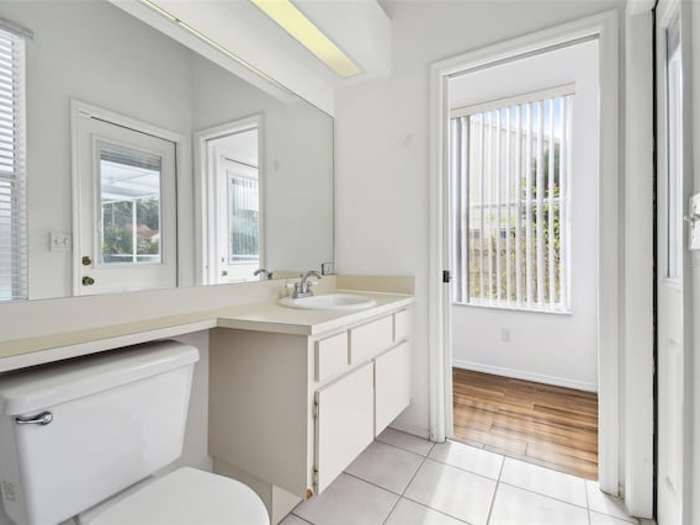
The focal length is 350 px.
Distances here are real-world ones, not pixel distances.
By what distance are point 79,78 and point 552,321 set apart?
3154mm

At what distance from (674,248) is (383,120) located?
4.91 ft

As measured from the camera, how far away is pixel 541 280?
9.40 feet

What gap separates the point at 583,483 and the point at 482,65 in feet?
6.91

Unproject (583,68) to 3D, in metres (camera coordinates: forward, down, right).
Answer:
(2.66, -1.43, 1.71)

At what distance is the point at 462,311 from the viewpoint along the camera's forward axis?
318 centimetres

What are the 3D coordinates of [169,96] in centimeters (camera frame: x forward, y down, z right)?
(131, -63, -69)

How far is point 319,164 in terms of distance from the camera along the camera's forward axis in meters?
2.19

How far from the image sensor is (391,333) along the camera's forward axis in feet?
5.84

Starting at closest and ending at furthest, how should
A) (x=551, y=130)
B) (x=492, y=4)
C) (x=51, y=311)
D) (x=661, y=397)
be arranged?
(x=51, y=311), (x=661, y=397), (x=492, y=4), (x=551, y=130)

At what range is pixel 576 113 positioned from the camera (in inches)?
107

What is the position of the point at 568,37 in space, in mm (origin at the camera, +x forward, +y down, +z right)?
(1667, -1038, 1007)

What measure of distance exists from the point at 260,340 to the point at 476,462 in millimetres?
1300

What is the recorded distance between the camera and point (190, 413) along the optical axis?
4.70 feet

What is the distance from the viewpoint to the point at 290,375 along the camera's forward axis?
123cm

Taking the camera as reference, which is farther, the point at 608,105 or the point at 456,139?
the point at 456,139

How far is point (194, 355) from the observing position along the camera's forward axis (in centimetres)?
113

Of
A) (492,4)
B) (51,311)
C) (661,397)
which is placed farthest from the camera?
(492,4)

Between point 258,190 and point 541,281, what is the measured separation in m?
2.34

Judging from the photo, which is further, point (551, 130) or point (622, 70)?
point (551, 130)

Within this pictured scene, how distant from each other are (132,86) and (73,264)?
0.65 metres

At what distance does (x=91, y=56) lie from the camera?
1.09 m

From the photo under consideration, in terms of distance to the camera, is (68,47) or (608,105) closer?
(68,47)
